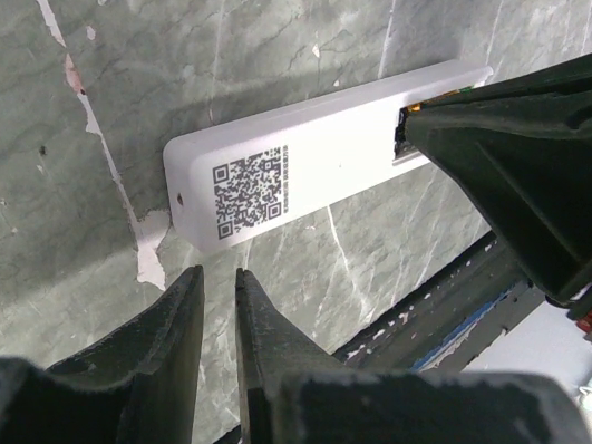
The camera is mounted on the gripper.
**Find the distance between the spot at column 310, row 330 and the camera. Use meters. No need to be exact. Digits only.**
0.25

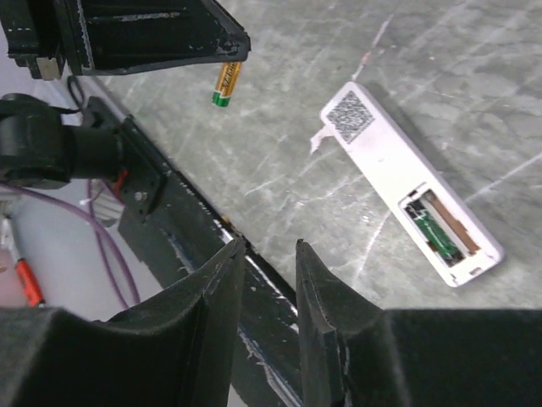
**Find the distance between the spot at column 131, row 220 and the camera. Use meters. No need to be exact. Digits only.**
0.46

